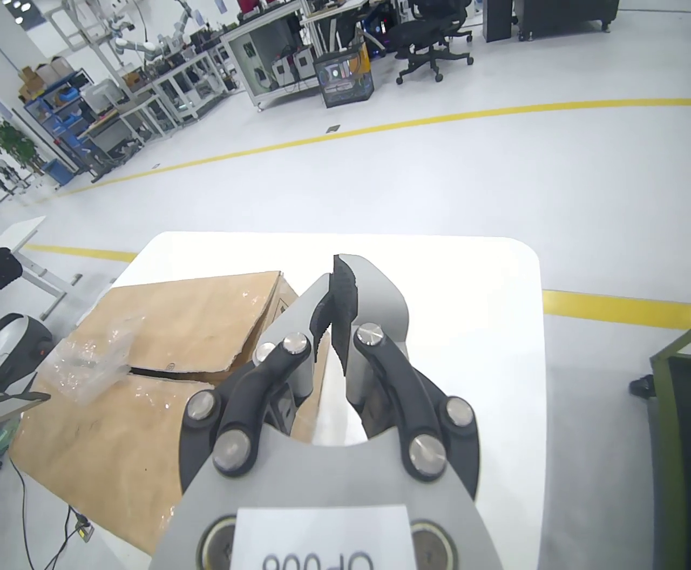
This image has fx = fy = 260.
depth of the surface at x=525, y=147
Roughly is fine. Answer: approx. 54 in
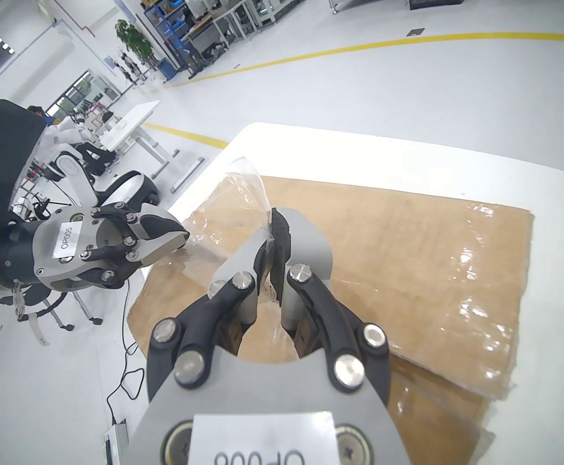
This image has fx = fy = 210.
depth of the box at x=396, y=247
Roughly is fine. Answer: approx. 6 in
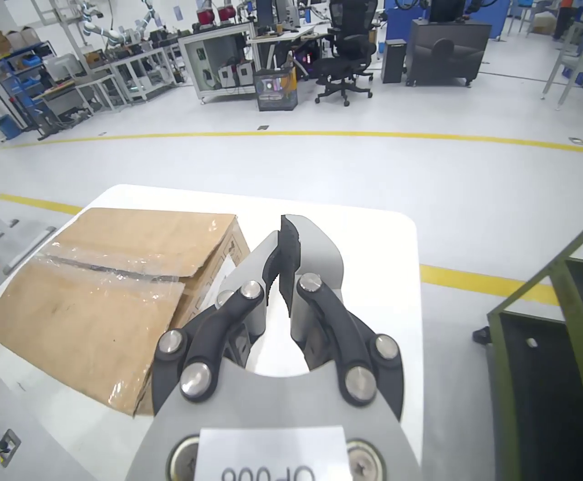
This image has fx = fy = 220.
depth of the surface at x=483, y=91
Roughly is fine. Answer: approx. 94 in
